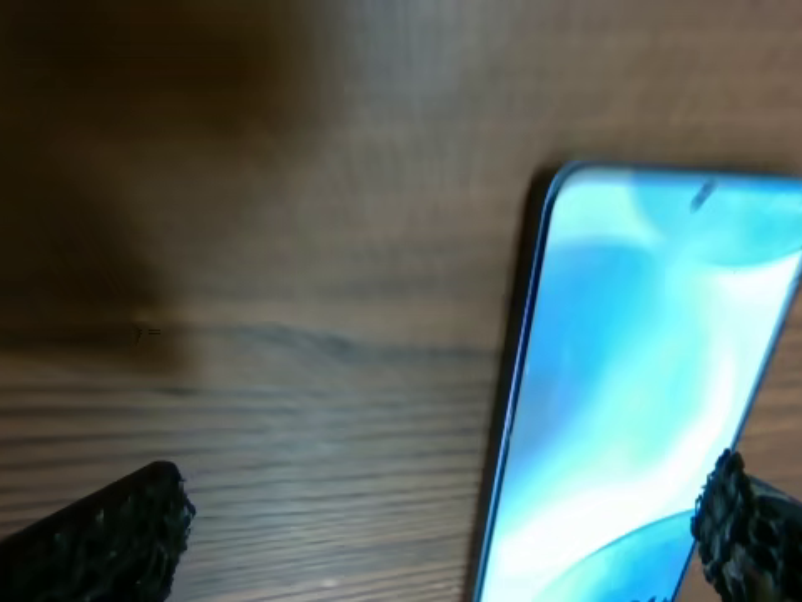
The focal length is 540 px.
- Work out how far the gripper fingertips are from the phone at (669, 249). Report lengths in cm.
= 7.7
